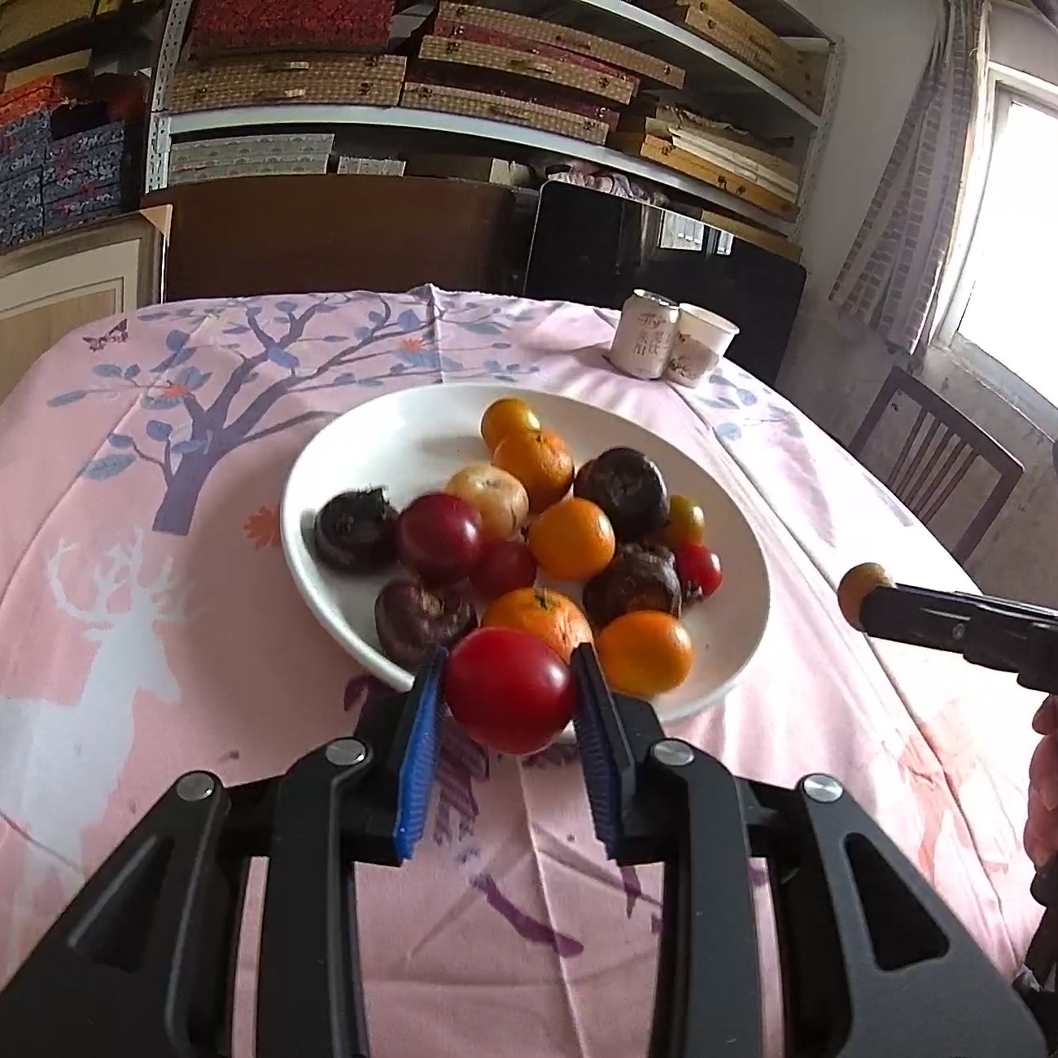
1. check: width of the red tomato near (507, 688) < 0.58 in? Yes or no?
no
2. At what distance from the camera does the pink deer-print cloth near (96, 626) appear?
about 0.171 m
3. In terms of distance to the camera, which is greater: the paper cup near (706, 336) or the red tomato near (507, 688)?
the paper cup
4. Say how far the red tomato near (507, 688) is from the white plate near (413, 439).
about 0.231 m
